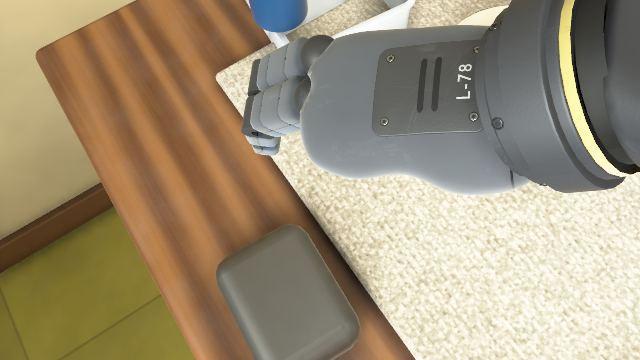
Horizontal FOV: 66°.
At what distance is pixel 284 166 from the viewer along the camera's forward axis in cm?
49.5

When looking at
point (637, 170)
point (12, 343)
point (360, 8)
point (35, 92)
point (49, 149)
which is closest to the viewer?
point (637, 170)

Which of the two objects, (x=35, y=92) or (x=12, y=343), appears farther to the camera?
(x=12, y=343)

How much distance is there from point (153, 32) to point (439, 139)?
1.676 ft

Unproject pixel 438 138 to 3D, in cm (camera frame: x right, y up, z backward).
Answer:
(4.0, 1.4, -16.6)

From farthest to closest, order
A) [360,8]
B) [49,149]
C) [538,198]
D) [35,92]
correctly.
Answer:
[49,149] → [35,92] → [360,8] → [538,198]

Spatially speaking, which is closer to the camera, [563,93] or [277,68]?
[563,93]

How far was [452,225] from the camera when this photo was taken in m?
0.46

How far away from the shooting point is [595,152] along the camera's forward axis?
13.2 centimetres

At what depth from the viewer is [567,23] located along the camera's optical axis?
12.8 cm

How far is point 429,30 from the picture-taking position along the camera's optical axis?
18.3 centimetres

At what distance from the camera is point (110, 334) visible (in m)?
1.17

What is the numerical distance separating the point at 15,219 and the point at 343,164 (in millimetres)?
1203

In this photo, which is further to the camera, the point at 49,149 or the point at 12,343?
the point at 12,343

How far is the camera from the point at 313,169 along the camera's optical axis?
0.49 meters

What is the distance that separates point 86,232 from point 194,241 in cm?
93.6

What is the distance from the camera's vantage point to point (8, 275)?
1.24m

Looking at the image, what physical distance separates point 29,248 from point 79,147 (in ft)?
1.12

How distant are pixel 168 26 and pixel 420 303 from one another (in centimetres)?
42.5

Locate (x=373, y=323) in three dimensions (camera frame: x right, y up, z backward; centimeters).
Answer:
(4.8, -12.8, -44.3)

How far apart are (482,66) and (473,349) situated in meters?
0.33

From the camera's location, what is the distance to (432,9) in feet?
1.86

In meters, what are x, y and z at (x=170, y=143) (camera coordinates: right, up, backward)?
(-0.158, 0.039, -0.527)
